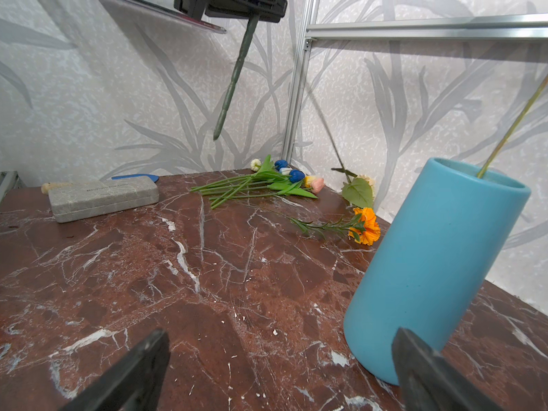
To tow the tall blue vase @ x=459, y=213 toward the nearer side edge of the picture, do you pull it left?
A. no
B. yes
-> A
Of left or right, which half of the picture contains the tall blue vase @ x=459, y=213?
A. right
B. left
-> A
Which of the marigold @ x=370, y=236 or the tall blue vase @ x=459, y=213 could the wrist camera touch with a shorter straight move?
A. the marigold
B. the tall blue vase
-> B
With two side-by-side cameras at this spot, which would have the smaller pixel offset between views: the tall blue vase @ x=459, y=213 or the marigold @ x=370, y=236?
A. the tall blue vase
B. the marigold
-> B
